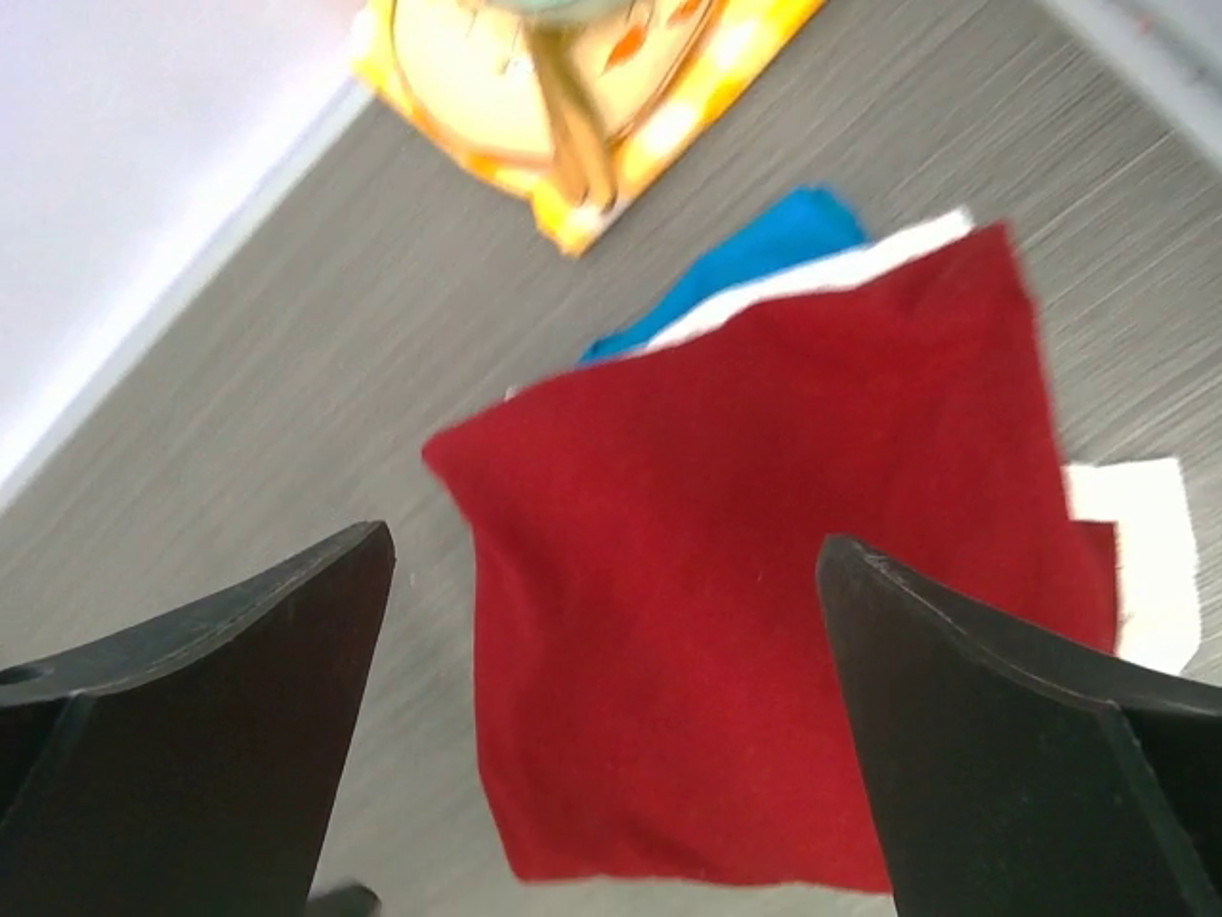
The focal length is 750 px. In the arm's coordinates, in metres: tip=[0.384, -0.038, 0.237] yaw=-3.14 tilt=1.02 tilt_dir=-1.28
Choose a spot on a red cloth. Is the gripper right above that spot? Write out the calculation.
Red cloth: pixel (652, 501)
Spot straight below the gripper: (764, 536)
Offset right in the image ≈ -0.042 m
Offset up in the image ≈ 0.012 m
Image right, in the arm's axes = (cos(yaw), sin(yaw)) = (cos(-3.14), sin(-3.14)) = (-1.000, -0.002)
Image up, in the arm's axes = (-sin(yaw), cos(yaw)) = (0.002, -1.000)
Move = offset right × image right + offset up × image up = -0.042 × (-1.000, -0.002) + 0.012 × (0.002, -1.000) = (0.042, -0.012) m
New position = tip + move = (0.384, -0.038) + (0.042, -0.012) = (0.426, -0.050) m
Distance to move = √(0.042² + (-0.012)²) = 0.044 m
Lined up (within 0.02 m)? 0.044 ≥ 0.02, so no
